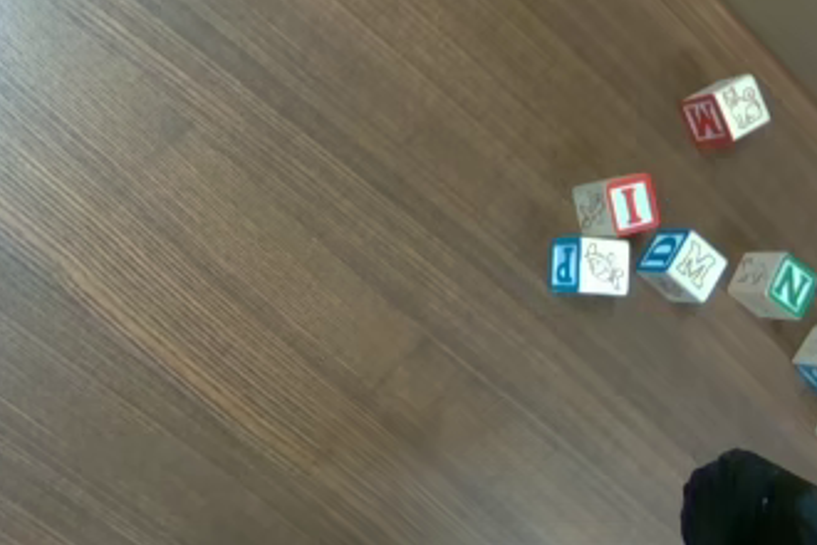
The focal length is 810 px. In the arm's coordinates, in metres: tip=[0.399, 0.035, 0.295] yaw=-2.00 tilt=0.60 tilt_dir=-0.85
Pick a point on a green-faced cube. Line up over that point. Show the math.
Green-faced cube: at (773, 286)
Where the gripper would land: (149, 329)
Offset right in the image ≈ 0.349 m
Offset up in the image ≈ 0.023 m
Image right, in the arm's axes = (cos(yaw), sin(yaw)) = (cos(-2.00), sin(-2.00)) = (-0.416, -0.909)
Image up, in the arm's axes = (-sin(yaw), cos(yaw)) = (0.909, -0.416)
Move = offset right × image right + offset up × image up = 0.349 × (-0.416, -0.909) + 0.023 × (0.909, -0.416) = (-0.124, -0.327) m
New position = tip + move = (0.399, 0.035) + (-0.124, -0.327) = (0.275, -0.292) m
Length of the move = √((-0.124)² + (-0.327)²) = 0.350 m
Lined up before the move (within 0.02 m)? 0.350 ≥ 0.02, so no
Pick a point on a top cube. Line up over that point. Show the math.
Top cube: at (724, 110)
Where the gripper would land: (149, 329)
Offset right in the image ≈ 0.317 m
Offset up in the image ≈ 0.123 m
Image right, in the arm's axes = (cos(yaw), sin(yaw)) = (cos(-2.00), sin(-2.00)) = (-0.416, -0.909)
Image up, in the arm's axes = (-sin(yaw), cos(yaw)) = (0.909, -0.416)
Move = offset right × image right + offset up × image up = 0.317 × (-0.416, -0.909) + 0.123 × (0.909, -0.416) = (-0.020, -0.339) m
New position = tip + move = (0.399, 0.035) + (-0.020, -0.339) = (0.379, -0.304) m
Length of the move = √((-0.020)² + (-0.339)²) = 0.340 m
Lined up before the move (within 0.02 m)? 0.340 ≥ 0.02, so no
